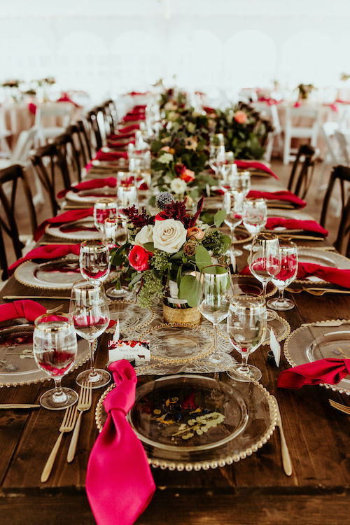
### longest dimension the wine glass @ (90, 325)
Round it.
approximately 21 cm

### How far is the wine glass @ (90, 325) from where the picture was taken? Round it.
approximately 155 cm

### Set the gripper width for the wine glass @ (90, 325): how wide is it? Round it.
approximately 7 cm

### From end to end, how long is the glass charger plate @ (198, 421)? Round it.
approximately 32 cm

